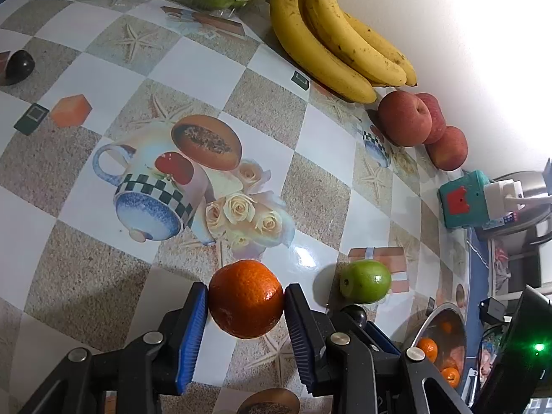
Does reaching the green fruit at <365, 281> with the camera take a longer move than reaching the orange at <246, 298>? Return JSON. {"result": "yes"}
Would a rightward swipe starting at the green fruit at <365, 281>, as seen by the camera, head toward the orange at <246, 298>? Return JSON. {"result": "no"}
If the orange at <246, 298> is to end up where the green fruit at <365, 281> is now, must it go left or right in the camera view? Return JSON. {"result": "right"}
